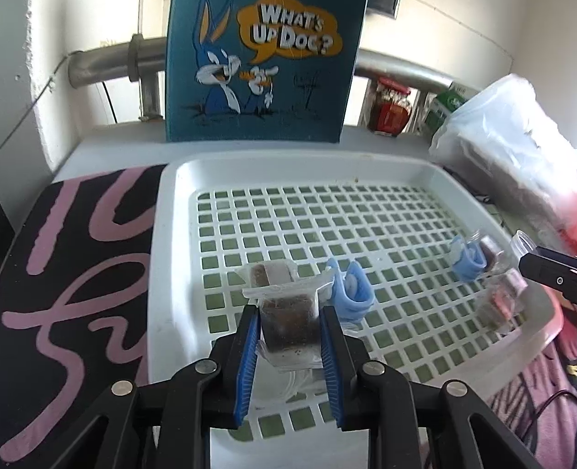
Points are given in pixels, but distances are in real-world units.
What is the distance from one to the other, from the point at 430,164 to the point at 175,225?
11.82 inches

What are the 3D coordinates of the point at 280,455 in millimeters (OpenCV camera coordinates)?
(-3, 95, 94)

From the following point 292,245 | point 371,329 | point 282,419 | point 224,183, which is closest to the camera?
point 282,419

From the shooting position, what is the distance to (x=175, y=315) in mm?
125

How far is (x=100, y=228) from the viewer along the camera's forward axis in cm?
20.2

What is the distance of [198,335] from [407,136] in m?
0.525

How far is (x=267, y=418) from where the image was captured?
116 mm

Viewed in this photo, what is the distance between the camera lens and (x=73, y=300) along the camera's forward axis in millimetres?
149

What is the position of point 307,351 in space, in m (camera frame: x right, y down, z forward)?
(0.008, 0.050, 0.114)

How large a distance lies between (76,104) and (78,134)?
5.2cm

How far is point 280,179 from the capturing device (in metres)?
0.266

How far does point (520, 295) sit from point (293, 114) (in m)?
0.359

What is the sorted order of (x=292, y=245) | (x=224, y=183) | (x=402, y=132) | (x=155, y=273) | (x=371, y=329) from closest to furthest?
1. (x=155, y=273)
2. (x=371, y=329)
3. (x=292, y=245)
4. (x=224, y=183)
5. (x=402, y=132)

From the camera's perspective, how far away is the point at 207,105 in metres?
0.334

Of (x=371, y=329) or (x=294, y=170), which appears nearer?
(x=371, y=329)

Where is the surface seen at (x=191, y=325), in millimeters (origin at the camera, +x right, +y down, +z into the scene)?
(-54, 50, 145)

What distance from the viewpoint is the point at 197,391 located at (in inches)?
2.58

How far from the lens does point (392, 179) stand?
304 mm

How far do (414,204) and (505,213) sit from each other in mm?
199

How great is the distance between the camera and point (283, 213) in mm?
235

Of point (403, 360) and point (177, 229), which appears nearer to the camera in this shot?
point (403, 360)

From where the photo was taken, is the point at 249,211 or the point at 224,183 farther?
the point at 224,183

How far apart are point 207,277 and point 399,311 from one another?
12.9cm
